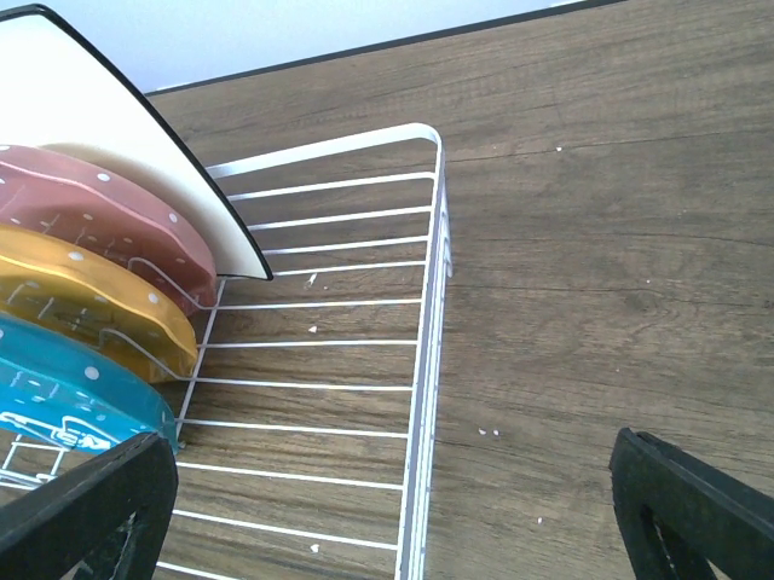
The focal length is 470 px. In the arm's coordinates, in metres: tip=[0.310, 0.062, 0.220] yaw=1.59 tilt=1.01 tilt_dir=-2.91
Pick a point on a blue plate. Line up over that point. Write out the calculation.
Blue plate: at (68, 398)
Going straight down, the gripper lands at: (510, 531)
Error right in the picture ≈ -0.222 m
Error up in the picture ≈ 0.062 m
Picture right, in the arm's axes = (cos(yaw), sin(yaw)) = (cos(1.59), sin(1.59)) = (-0.019, 1.000)
Picture up, in the arm's axes = (-sin(yaw), cos(yaw)) = (-1.000, -0.019)
Move = error right × picture right + error up × picture up = -0.222 × (-0.019, 1.000) + 0.062 × (-1.000, -0.019) = (-0.058, -0.223) m
Goal = tip + move = (0.310, 0.062) + (-0.058, -0.223) = (0.252, -0.161) m
Length of the move = √((-0.058)² + (-0.223)²) = 0.230 m
Lined up before moving (within 0.02 m)? 0.230 ≥ 0.02, so no
